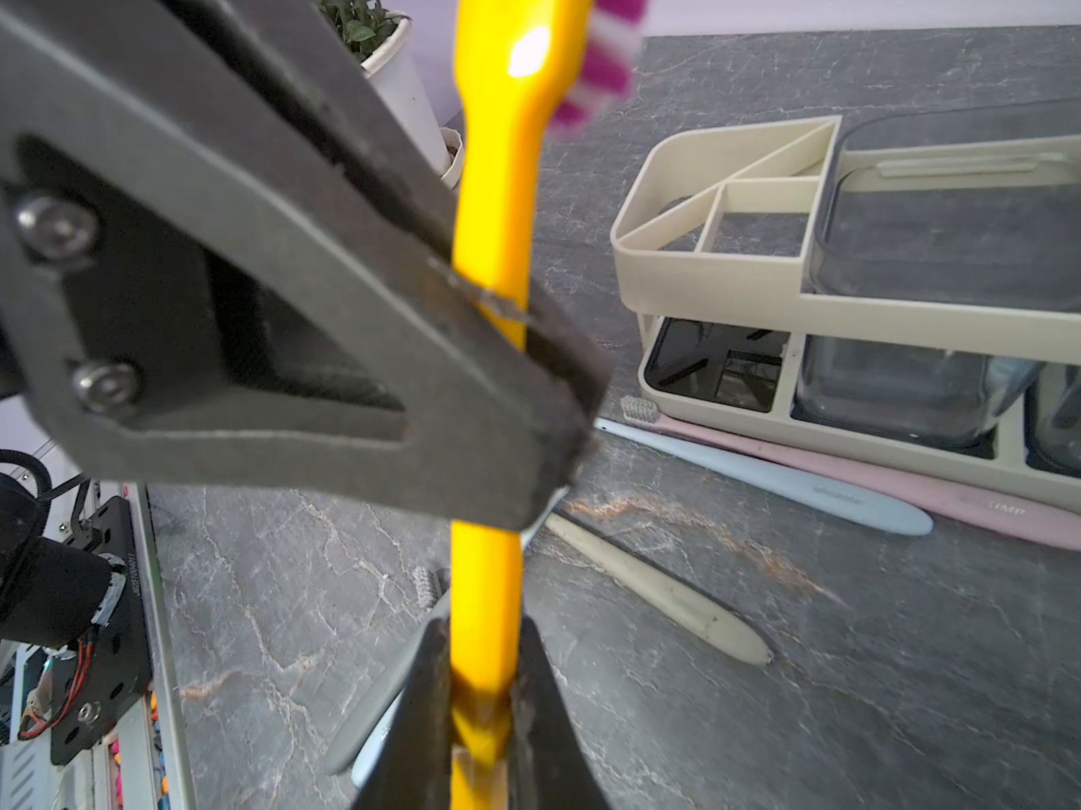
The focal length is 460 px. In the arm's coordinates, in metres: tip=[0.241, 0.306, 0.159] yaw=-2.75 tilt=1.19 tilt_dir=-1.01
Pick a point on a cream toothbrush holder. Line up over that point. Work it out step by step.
Cream toothbrush holder: pixel (635, 274)
Going straight down, the gripper lands at: (609, 730)
Offset right in the picture ≈ 0.056 m
Offset up in the picture ≈ 0.137 m
Picture right, in the arm's axes = (cos(yaw), sin(yaw)) = (cos(-2.75), sin(-2.75)) = (-0.924, -0.382)
Picture up, in the arm's axes = (-sin(yaw), cos(yaw)) = (0.382, -0.924)
Move = offset right * picture right + offset up * picture up = 0.056 * (-0.924, -0.382) + 0.137 * (0.382, -0.924) = (0.001, -0.148) m
New position = tip + move = (0.241, 0.306) + (0.001, -0.148) = (0.242, 0.158) m
Length of the move = sqrt(0.001^2 + (-0.148)^2) = 0.148 m
Lined up before the move (within 0.02 m)? 0.148 >= 0.02, so no
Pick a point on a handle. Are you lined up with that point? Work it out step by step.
Handle: pixel (486, 578)
Going straight down, the gripper lands at: (609, 730)
Offset right in the picture ≈ 0.016 m, ignoring height (the point only appears left of the landing spot because of the viewpoint)
Offset up in the picture ≈ 0.002 m
Picture right, in the arm's axes = (cos(yaw), sin(yaw)) = (cos(-2.75), sin(-2.75)) = (-0.924, -0.382)
Picture up, in the arm's axes = (-sin(yaw), cos(yaw)) = (0.382, -0.924)
Move = offset right * picture right + offset up * picture up = 0.016 * (-0.924, -0.382) + 0.002 * (0.382, -0.924) = (-0.014, -0.008) m
New position = tip + move = (0.241, 0.306) + (-0.014, -0.008) = (0.227, 0.298) m
Length of the move = sqrt((-0.014)^2 + (-0.008)^2) = 0.016 m
Lined up (within 0.02 m)? 0.016 < 0.02, so yes
